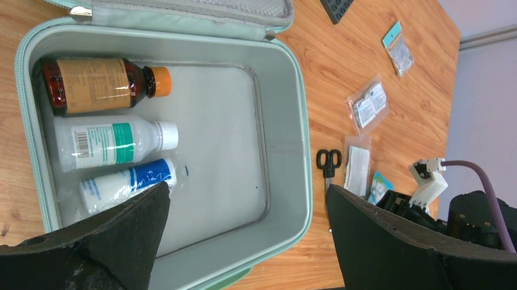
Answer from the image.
Q1. How far would the fingers have to move in a straight line to touch the orange cap at (162, 77)? A rough figure will do.
A1. Close to 16 centimeters.

Q2. I need the approach-axis distance from the fingertips to the green label at (125, 144). A rough figure will do.
A2. Looks like 7 centimeters.

Q3. How far are the gripper fingertips from the white bottle at (100, 141)? A rough figure will do.
A3. 14 centimeters from the fingertips.

